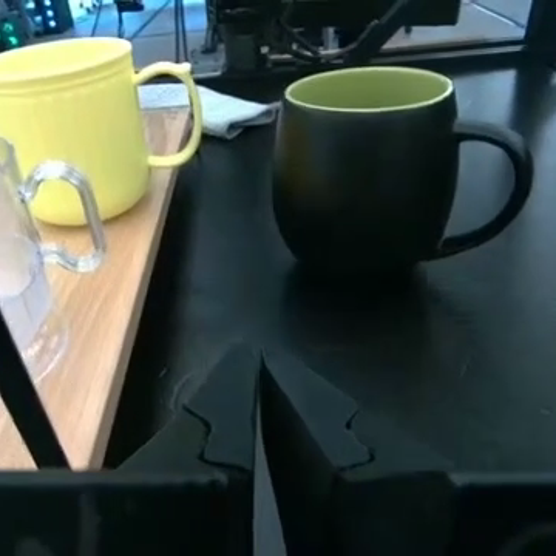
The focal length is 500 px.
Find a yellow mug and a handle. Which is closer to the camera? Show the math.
Yellow mug: pixel (57, 87), depth ~ 24.6 cm
Handle: pixel (54, 170), depth ~ 17.6 cm
Compare the depths: 17.6 < 24.6
Closer to the camera: handle
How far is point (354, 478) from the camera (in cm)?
5.5
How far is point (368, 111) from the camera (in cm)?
22.9
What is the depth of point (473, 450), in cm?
19.8
